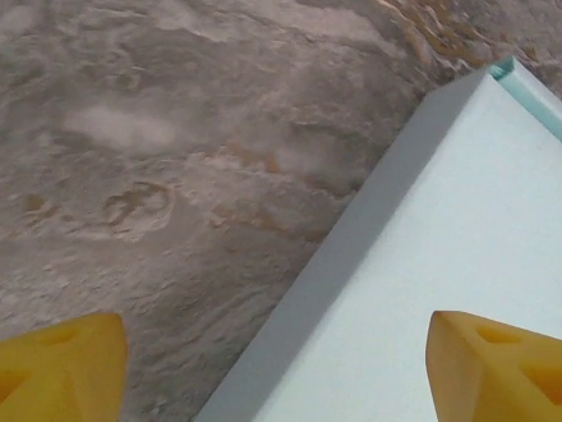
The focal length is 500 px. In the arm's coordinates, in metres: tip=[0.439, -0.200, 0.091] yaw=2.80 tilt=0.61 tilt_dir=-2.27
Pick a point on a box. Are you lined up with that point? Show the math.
Box: pixel (466, 269)
Where the gripper would land if lowered vertically: (224, 289)
Gap right in the image ≈ 0.059 m
Gap up in the image ≈ 0.009 m
Image right, in the arm's axes = (cos(yaw), sin(yaw)) = (cos(2.80), sin(2.80)) = (-0.942, 0.335)
Image up, in the arm's axes = (-sin(yaw), cos(yaw)) = (-0.335, -0.942)
Move = gap right × image right + gap up × image up = 0.059 × (-0.942, 0.335) + 0.009 × (-0.335, -0.942) = (-0.059, 0.011) m
Target = tip + move = (0.439, -0.200) + (-0.059, 0.011) = (0.380, -0.189) m
Length of the move = √((-0.059)² + 0.011²) = 0.060 m
Lined up (within 0.02 m)? 0.060 ≥ 0.02, so no
